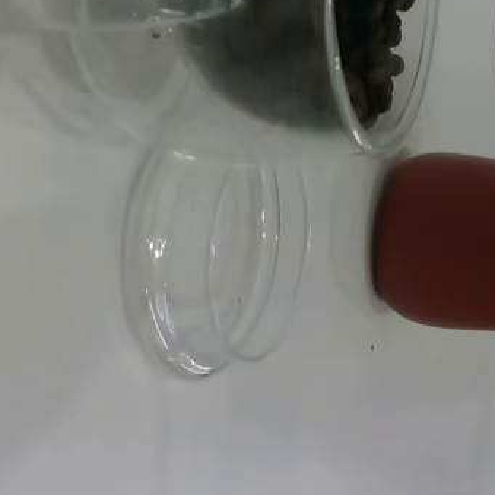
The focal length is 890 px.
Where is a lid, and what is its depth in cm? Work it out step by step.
Location: (216, 234)
Edge pixels: (197, 376), (226, 165)
Size in pixels = sqrt((226 - 197)**2 + (376 - 165)**2) = 213 px
Actual size ~ 7.5 cm
Distance = focal length * actual size / size in pixels = 890 * 7.5 / 213 = 31.3 cm
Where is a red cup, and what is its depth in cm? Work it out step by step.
Location: (469, 229)
Edge pixels: (466, 327), (474, 158)
Size in pixels = sqrt((474 - 466)**2 + (327 - 158)**2) = 169 px
Actual size ~ 8.8 cm
Distance = focal length * actual size / size in pixels = 890 * 8.8 / 169 = 46.3 cm
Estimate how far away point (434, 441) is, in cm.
63.3
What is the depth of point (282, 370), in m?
0.38
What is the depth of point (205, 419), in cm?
31.9
